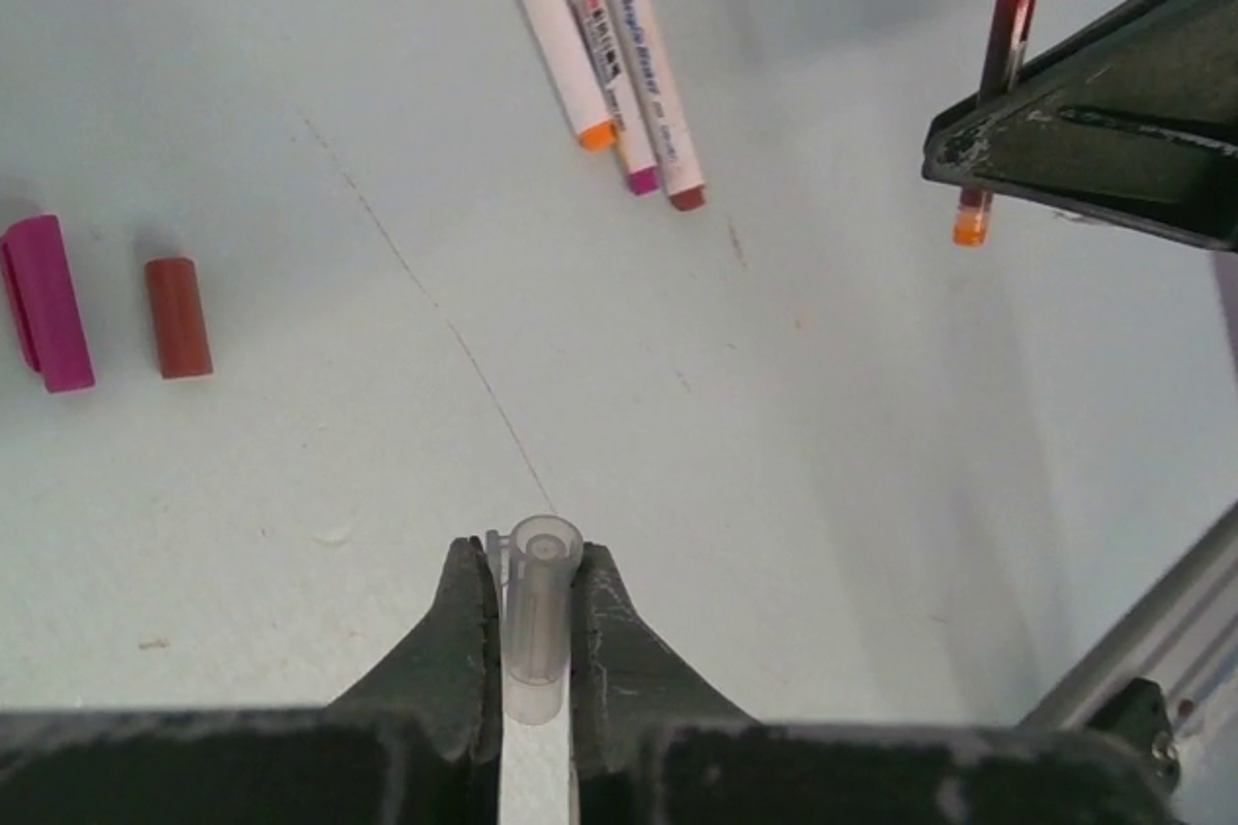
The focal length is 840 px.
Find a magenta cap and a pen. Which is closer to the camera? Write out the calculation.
Magenta cap: at (34, 266), depth ≈ 19.8 cm
Pen: at (972, 202), depth ≈ 24.8 cm
Depths: 19.8 < 24.8
Closer: magenta cap
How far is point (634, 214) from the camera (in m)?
0.29
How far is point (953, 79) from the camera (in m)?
0.36
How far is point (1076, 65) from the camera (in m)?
0.21
